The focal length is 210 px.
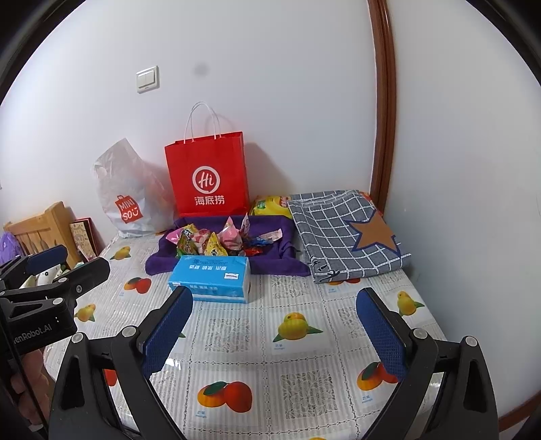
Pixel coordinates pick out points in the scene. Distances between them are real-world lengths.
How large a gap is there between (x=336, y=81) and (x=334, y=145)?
22.7 centimetres

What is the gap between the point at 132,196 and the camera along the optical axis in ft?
1.674

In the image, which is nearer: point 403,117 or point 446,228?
point 446,228

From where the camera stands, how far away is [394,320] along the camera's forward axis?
0.247 ft

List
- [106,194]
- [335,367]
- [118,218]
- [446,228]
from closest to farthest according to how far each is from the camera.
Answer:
1. [335,367]
2. [446,228]
3. [106,194]
4. [118,218]

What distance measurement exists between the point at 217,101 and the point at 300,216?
17.53 inches

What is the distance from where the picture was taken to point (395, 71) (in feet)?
1.467

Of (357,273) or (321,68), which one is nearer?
(357,273)

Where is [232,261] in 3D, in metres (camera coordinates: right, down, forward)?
(-0.083, 0.062, 0.410)

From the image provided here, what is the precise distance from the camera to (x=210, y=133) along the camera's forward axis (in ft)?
1.973

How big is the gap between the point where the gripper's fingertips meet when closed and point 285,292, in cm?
29.8

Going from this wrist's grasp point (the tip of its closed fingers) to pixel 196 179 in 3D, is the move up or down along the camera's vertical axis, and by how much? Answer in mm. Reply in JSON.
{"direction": "up", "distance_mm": 184}

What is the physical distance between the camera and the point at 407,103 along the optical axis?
0.455 m

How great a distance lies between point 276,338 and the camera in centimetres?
32.0

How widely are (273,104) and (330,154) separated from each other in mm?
254

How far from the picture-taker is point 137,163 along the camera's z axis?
19.69 inches

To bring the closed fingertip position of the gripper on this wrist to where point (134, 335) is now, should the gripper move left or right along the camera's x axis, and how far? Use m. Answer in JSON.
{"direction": "left", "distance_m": 0.057}

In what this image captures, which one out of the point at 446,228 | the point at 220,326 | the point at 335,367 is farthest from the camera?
the point at 446,228

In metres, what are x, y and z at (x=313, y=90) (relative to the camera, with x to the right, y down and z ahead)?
(0.124, -0.445, 0.548)

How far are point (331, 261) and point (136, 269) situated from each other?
0.497 m

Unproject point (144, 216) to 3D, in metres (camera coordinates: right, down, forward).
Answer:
(-0.403, -0.042, 0.558)

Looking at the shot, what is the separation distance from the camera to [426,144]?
428 millimetres

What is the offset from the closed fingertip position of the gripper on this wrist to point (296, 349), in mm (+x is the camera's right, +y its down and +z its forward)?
(34, 158, 171)

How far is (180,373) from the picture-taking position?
0.832 feet

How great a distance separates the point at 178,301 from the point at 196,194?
54.7cm

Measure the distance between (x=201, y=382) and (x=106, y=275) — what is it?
0.239 metres
